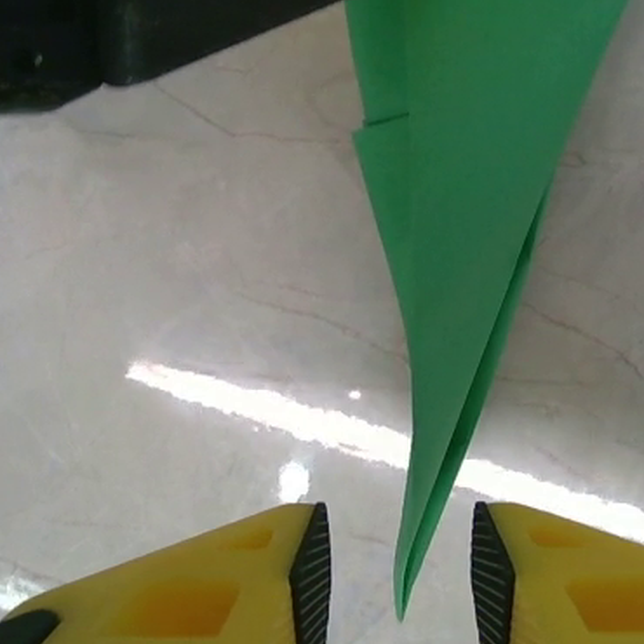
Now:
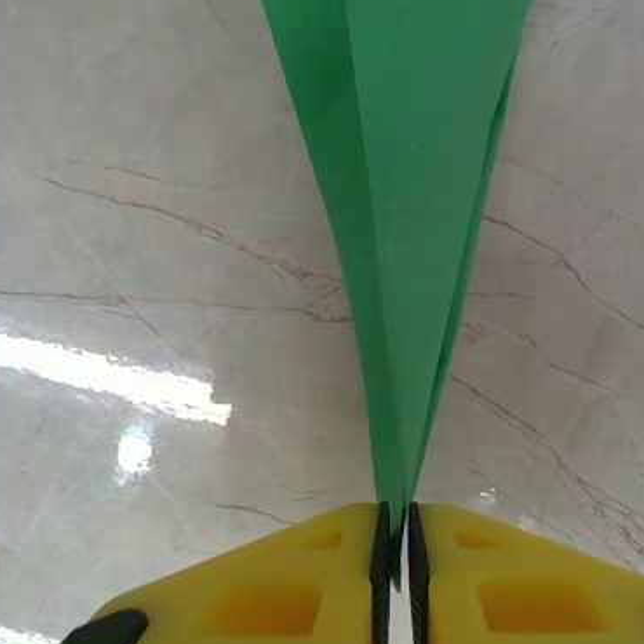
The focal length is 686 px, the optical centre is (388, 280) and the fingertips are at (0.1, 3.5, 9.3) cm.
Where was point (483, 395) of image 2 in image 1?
[559, 461]
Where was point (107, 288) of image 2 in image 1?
[279, 369]
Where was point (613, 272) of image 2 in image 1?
out of view
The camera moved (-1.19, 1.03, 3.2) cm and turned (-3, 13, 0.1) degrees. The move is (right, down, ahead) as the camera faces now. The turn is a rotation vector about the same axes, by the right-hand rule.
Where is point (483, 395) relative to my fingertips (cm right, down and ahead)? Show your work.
Match in image 1: (559, 461)
Lens distortion: small
With the camera's turn undone = (559, 461) rotated by (3, -13, -0.1) degrees = (399, 418)
Disparity in x = 399 - 483 = -84 px
Pixels from centre = 399 - 388 = 11 px
Depth = (focal length * move right - pixels from centre * move ahead) / disparity = (686 * (-1.19) - 11 * 3.2) / (-84) = (-816.34 - 35.2) / (-84) = -851.54 / (-84) = 10.1 cm
Right of the camera = (x - centre x) * depth / focal length = (483 - 388) * 10.1 / 686 = 1.4 cm
Down from the camera = (y - centre y) * depth / focal length = (395 - 280) * 10.1 / 686 = 1.7 cm
Offset = (right, down, depth) - fingertips = (1.4, 1.7, 10.1) - (0.1, 3.5, 9.3) = (1.3, -1.8, 0.8) cm
Between the fingers? no
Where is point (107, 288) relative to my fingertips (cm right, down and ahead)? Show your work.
Match in image 1: (279, 369)
Lens distortion: small
With the camera's turn undone = (279, 369) rotated by (3, -13, -0.1) degrees = (112, 337)
Disparity in y = 337 - 288 = 49 px
Pixels from centre = 337 - 280 = 57 px
Depth = (focal length * move down - pixels from centre * move ahead) / disparity = (686 * 1.03 - 57 * 3.2) / 49 = (706.58 - 182.4) / 49 = 524.18 / 49 = 10.7 cm
Right of the camera = (x - centre x) * depth / focal length = (107 - 388) * 10.7 / 686 = -4.4 cm
Down from the camera = (y - centre y) * depth / focal length = (288 - 280) * 10.7 / 686 = 0.1 cm
Offset = (right, down, depth) - fingertips = (-4.4, 0.1, 10.7) - (0.1, 3.5, 9.3) = (-4.5, -3.4, 1.4) cm
Between the fingers? no
